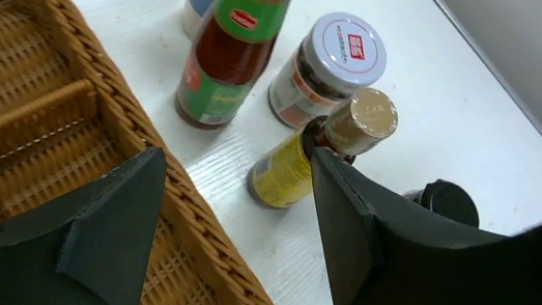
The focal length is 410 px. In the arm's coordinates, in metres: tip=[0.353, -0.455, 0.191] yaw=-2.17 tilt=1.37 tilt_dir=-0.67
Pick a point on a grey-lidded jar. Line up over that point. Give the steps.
Grey-lidded jar: at (338, 59)
Spot straight below the gripper: (183, 221)
Offset right in the picture ≈ 0.095 m
Offset up in the picture ≈ 0.110 m
Picture right, in the arm's axes = (cos(yaw), sin(yaw)) = (cos(-2.17), sin(-2.17)) = (-0.564, -0.826)
Picture up, in the arm's axes = (-sin(yaw), cos(yaw)) = (0.826, -0.564)
Move = offset right × picture right + offset up × picture up = 0.095 × (-0.564, -0.826) + 0.110 × (0.826, -0.564) = (0.037, -0.141) m
Target = tip + move = (0.353, -0.455) + (0.037, -0.141) = (0.390, -0.596) m
Distance to move = √(0.037² + (-0.141)²) = 0.146 m
Already lined up (within 0.02 m)? 0.146 ≥ 0.02, so no
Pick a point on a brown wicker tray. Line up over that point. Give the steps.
Brown wicker tray: at (32, 113)
Spot straight below the gripper: (183, 221)
Offset right in the picture ≈ -0.098 m
Offset up in the picture ≈ 0.058 m
Picture right, in the arm's axes = (cos(yaw), sin(yaw)) = (cos(-2.17), sin(-2.17)) = (-0.564, -0.826)
Picture up, in the arm's axes = (-sin(yaw), cos(yaw)) = (0.826, -0.564)
Move = offset right × picture right + offset up × picture up = -0.098 × (-0.564, -0.826) + 0.058 × (0.826, -0.564) = (0.103, 0.048) m
Target = tip + move = (0.353, -0.455) + (0.103, 0.048) = (0.456, -0.407) m
Distance to move = √(0.103² + 0.048²) = 0.114 m
Already lined up (within 0.02 m)? 0.114 ≥ 0.02, so no
